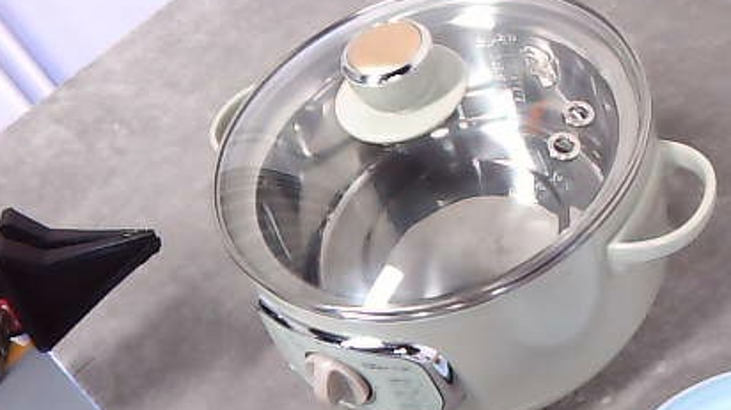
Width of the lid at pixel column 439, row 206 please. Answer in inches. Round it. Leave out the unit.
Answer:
9
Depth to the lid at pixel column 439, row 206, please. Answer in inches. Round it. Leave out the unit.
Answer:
21
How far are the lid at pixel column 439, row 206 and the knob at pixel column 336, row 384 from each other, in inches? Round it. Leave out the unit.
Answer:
7
